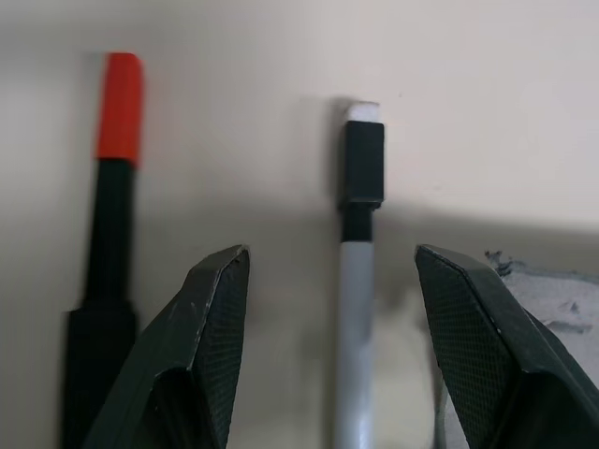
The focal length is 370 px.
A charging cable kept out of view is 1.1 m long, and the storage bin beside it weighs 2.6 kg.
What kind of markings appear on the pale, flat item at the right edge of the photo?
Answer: Dark, irregular smudges
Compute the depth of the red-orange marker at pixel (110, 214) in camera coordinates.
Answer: 101 mm.
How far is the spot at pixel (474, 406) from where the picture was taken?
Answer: 72 mm.
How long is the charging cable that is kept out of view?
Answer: 1.1 m
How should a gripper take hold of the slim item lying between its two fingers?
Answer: Gently, across its narrow body
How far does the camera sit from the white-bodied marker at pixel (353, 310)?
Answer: 103 mm.
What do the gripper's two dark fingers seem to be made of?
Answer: They seem to be made of black plastic.
